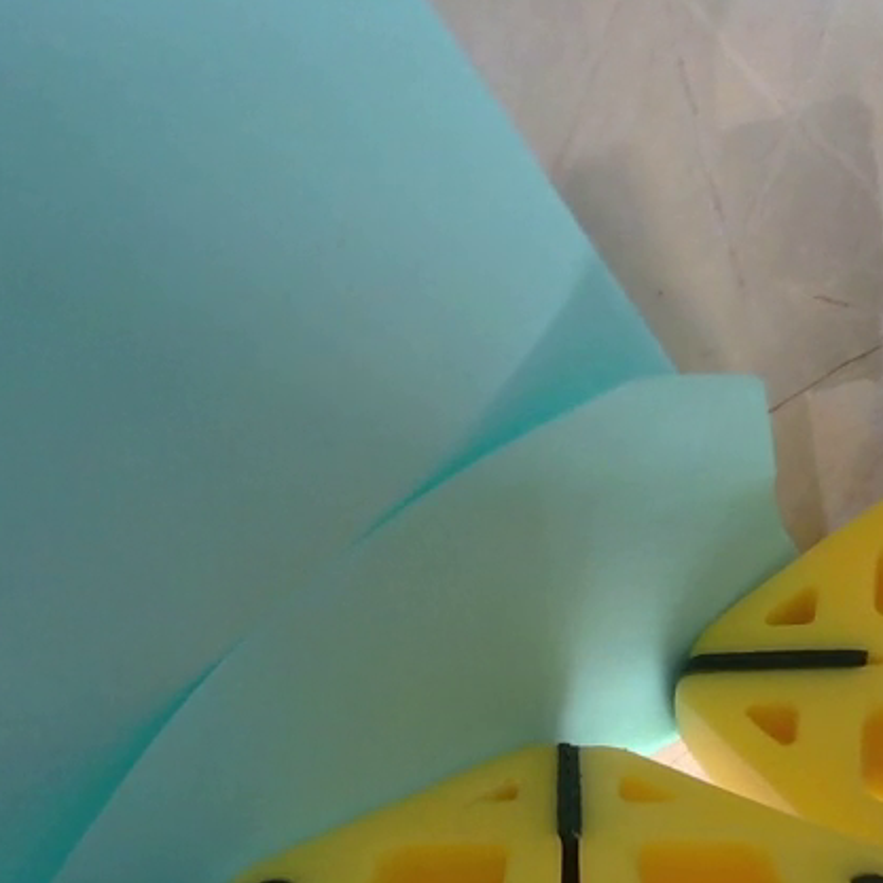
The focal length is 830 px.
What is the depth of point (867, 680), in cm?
8.6
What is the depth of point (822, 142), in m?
0.07
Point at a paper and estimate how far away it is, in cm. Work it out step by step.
Location: (532, 579)
Edges: (75, 849), (773, 500)
Size in pixels = sqrt((773 - 75)^2 + (849 - 500)^2) = 780 px
Actual size: about 7.3 cm
Depth = focal length * actual size / size in pixels = 830 * 7.3 / 780 = 7.8 cm
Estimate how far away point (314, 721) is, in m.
0.07
